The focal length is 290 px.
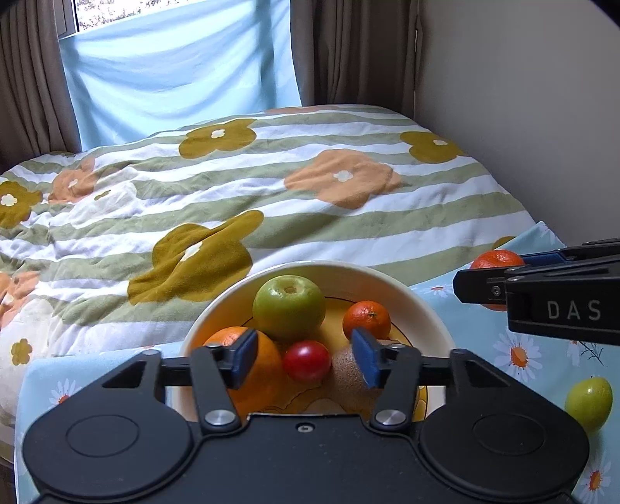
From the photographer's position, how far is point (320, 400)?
191 millimetres

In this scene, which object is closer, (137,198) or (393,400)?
(393,400)

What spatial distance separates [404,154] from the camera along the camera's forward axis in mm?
794

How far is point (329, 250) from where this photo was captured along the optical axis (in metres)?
0.544

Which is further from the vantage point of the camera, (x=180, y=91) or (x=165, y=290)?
(x=180, y=91)

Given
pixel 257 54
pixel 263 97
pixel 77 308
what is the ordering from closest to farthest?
pixel 77 308 < pixel 257 54 < pixel 263 97

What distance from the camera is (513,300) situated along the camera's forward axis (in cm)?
7.8

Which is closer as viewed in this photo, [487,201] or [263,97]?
[487,201]

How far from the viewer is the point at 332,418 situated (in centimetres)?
6.4

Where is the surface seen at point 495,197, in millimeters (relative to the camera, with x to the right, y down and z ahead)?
(481, -181, 599)

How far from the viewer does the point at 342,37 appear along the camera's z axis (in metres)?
0.941

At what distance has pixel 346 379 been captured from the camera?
17.3cm

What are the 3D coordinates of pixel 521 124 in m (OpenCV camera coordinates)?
(0.690, -0.461, 0.640)

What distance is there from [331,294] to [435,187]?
56.4cm

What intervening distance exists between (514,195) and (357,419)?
1.044m

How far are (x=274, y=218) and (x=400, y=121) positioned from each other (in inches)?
30.61

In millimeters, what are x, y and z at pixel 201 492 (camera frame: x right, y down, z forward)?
(-19, 41, 39)

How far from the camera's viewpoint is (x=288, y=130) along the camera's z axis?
2.867 feet

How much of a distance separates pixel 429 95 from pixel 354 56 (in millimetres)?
376

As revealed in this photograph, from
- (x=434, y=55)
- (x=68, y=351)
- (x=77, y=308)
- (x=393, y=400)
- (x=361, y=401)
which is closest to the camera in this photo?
(x=393, y=400)

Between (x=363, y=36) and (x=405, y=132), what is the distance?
1.780ft

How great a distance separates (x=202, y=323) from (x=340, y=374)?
0.106 meters

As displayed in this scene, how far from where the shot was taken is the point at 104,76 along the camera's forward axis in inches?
34.21
